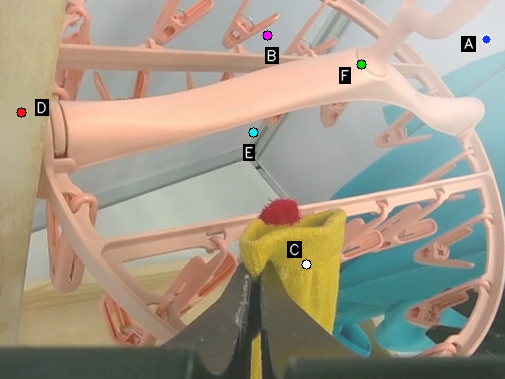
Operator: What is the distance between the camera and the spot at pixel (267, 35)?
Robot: Around 26.3 inches.
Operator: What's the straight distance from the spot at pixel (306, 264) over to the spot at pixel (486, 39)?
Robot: Close to 22.7 inches.
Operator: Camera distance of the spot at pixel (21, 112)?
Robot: Its depth is about 5.7 inches.
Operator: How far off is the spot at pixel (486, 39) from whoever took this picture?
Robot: 23.2 inches or so.
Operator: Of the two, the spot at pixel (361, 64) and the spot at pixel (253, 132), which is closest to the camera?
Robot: The spot at pixel (361, 64) is nearer the lens.
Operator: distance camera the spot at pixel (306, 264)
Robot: The spot at pixel (306, 264) sits about 5.9 inches away.
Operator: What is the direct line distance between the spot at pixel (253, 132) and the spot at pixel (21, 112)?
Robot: 30.8 inches
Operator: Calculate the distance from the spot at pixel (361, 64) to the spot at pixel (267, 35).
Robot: Looks like 18.2 inches.
